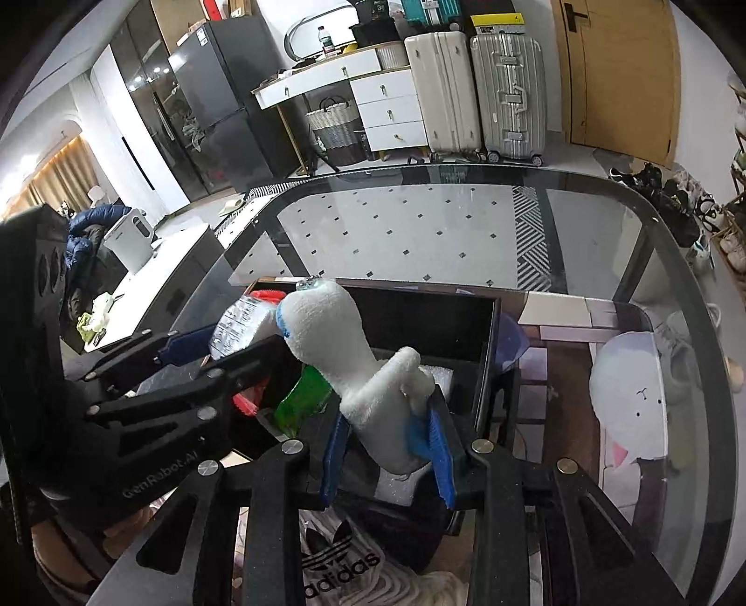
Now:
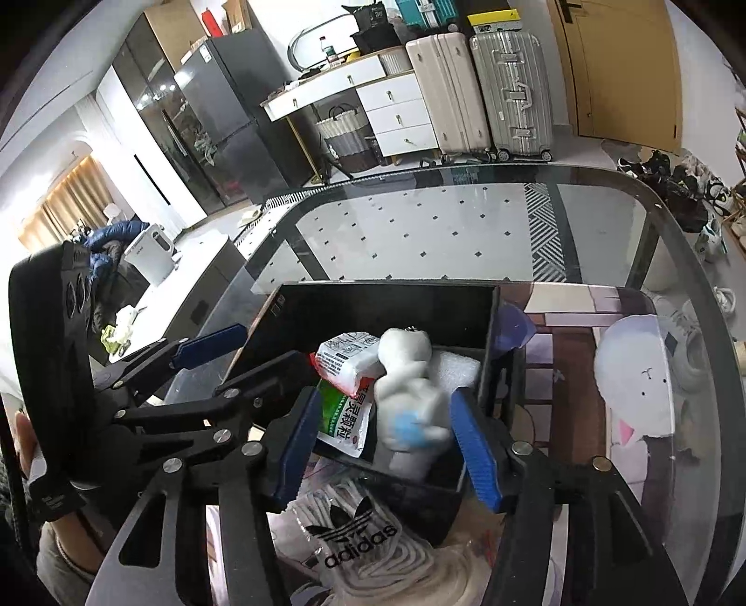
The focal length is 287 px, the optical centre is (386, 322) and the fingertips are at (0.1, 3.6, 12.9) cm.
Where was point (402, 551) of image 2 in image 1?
[385, 582]
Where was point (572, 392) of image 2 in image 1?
[566, 411]
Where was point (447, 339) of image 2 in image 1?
[437, 349]
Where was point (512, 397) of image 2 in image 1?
[511, 420]
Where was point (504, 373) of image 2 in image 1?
[502, 393]
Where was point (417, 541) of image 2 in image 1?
[400, 569]
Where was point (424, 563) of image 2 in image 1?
[409, 594]
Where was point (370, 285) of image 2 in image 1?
[359, 289]
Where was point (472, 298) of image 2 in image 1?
[468, 309]
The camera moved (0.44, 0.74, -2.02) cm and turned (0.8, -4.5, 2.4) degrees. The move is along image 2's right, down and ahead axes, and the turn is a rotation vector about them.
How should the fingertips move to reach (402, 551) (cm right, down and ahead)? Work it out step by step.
In image 1: (385, 582)
Lens distortion: too large to triangulate
Estimated depth ≈ 11.4 cm
Right of the camera ≈ 0.8 cm
Down from the camera ≈ 11.9 cm
From the fingertips = (right, down, depth) − fingertips = (0.8, 11.9, 11.4) − (0.1, 3.6, 12.9) = (0.7, 8.3, -1.5) cm
Would closing now pinch that exact spot? no
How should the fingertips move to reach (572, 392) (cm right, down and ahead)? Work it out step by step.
In image 1: (566, 411)
Lens distortion: large, but it has little effect on this depth
Without the rotation = (566, 411) rotated by (-0.8, 4.5, -2.4) degrees = (604, 412)
Shift in x = 604 − 572 = 32 px
Pixels from centre = 604 − 386 = 218 px
Depth = (focal length × move right − pixels from centre × move ahead) ÷ shift = (287 × 0.44 − 218 × (-2.02)) ÷ 32 = (126.28 − (-440.36)) ÷ 32 = 566.64 ÷ 32 = 17.7 cm
Right of the camera ≈ 13.9 cm
Down from the camera ≈ 5.2 cm
From the fingertips = (right, down, depth) − fingertips = (13.9, 5.2, 17.7) − (0.1, 3.6, 12.9) = (13.8, 1.6, 4.8) cm
Would closing now pinch that exact spot? no
